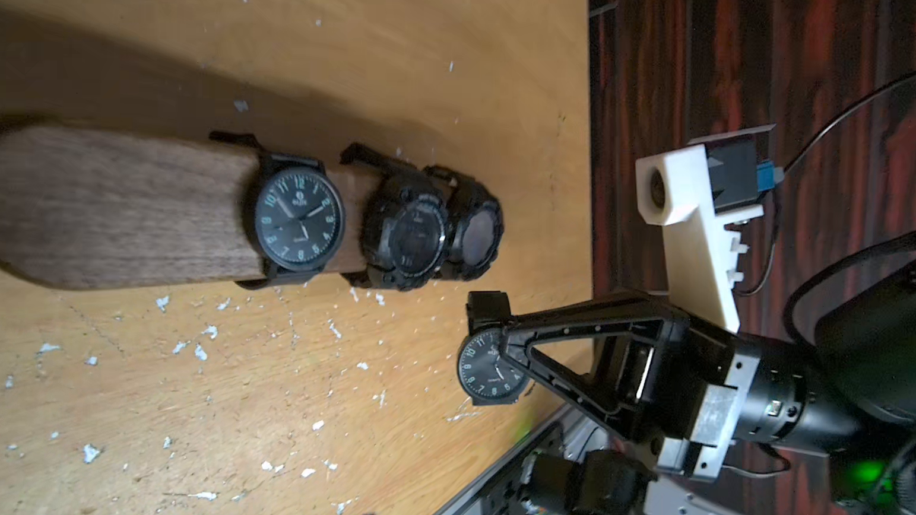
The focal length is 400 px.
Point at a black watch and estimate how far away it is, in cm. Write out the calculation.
Position in the image: (292, 202)
Edges: (243, 210), (338, 191)
Apparent size = sqrt((338 - 243)**2 + (210 - 191)**2) = 97 px
Physical size ~ 3.8 cm
Distance = focal length * physical size / apparent size = 400 * 3.8 / 97 = 15.7 cm
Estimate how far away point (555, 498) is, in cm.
46.6
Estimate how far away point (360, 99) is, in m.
0.296
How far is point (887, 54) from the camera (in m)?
0.497
